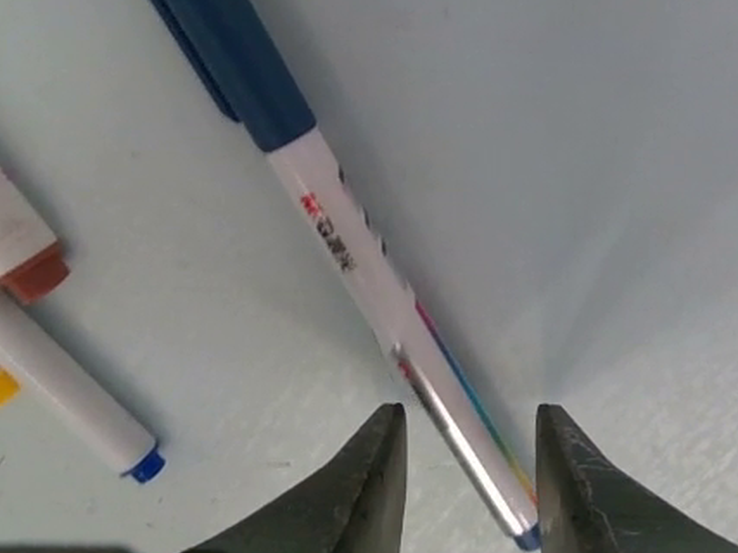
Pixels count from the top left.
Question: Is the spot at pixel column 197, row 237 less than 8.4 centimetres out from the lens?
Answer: Nope.

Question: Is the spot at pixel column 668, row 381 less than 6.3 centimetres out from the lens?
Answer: Nope.

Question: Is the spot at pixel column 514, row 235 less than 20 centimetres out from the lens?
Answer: Yep.

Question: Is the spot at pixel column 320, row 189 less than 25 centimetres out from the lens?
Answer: Yep.

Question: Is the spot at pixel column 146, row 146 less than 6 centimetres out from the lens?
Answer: Nope.

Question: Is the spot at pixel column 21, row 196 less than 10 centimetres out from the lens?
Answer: Nope.

